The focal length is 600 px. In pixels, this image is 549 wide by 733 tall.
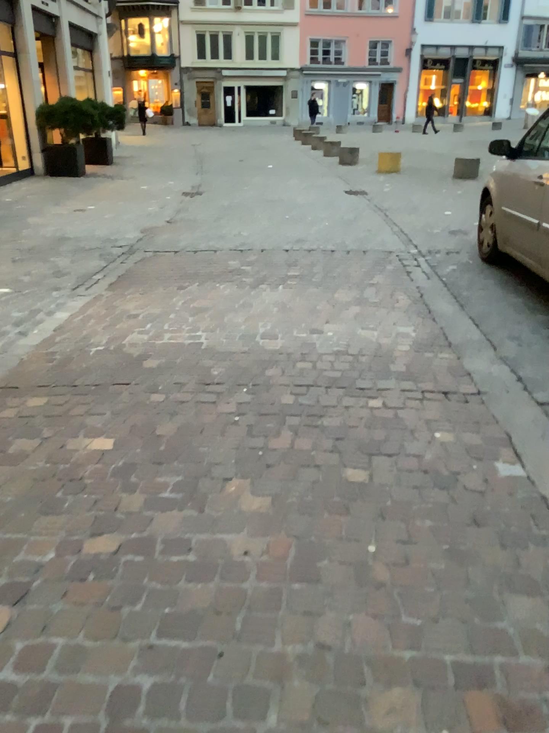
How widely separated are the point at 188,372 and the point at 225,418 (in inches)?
23.1

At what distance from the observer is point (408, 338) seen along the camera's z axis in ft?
12.6

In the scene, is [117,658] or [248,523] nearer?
[117,658]

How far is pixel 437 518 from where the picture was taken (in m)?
2.12

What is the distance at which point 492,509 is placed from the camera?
2176 millimetres

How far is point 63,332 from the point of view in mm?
3951

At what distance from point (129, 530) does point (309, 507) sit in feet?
2.05

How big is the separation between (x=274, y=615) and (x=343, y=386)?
1598 millimetres

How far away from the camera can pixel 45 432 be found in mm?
2674

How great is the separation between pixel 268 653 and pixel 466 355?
248cm

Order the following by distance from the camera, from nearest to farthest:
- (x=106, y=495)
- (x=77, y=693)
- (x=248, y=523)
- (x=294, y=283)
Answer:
(x=77, y=693), (x=248, y=523), (x=106, y=495), (x=294, y=283)

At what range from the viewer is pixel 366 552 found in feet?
6.33

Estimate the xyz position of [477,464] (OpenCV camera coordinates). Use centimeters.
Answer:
(84, 43, 247)

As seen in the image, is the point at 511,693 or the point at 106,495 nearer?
the point at 511,693

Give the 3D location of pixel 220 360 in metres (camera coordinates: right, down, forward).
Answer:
(-0.30, 0.01, 3.41)

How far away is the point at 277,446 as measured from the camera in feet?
8.32

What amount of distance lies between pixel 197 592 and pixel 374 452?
1.04 metres

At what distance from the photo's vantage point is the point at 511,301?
4.63 meters

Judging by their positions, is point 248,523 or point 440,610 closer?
point 440,610

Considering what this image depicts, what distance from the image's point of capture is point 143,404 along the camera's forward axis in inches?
115

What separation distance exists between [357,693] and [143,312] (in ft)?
10.7

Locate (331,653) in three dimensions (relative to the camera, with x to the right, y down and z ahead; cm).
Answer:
(15, 76, 156)

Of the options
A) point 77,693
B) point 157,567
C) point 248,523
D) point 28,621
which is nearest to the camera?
point 77,693
